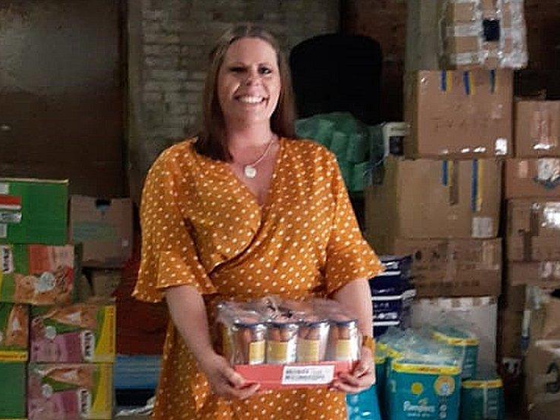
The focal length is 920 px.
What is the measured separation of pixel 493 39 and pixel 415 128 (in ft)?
1.60

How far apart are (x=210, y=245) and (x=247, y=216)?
0.28ft

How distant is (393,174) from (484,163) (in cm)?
39

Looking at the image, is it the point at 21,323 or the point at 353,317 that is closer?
the point at 353,317

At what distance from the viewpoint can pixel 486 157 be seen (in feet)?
13.1

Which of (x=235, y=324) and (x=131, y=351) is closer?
(x=235, y=324)

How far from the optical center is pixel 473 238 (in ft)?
13.1

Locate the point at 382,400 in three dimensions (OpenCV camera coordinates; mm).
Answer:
(391, 724, 3519)

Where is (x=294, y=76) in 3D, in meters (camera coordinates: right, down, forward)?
(0.08, -0.77, 5.29)

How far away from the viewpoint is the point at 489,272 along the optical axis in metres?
4.00

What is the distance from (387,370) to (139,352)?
4.58 feet

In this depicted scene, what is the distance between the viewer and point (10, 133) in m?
5.84

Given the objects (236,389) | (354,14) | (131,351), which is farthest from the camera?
(354,14)

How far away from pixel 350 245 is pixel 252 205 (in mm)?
206

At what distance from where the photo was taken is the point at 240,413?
66.9 inches

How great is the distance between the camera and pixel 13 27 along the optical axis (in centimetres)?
573

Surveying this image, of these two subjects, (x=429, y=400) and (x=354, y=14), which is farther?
(x=354, y=14)

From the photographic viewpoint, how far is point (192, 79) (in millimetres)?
5594

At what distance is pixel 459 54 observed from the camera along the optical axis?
3838 millimetres

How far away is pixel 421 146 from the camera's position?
393 centimetres

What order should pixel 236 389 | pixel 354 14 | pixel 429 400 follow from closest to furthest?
1. pixel 236 389
2. pixel 429 400
3. pixel 354 14

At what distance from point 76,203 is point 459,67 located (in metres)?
2.20

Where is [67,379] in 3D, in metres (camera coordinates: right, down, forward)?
(-0.83, 0.66, 3.62)
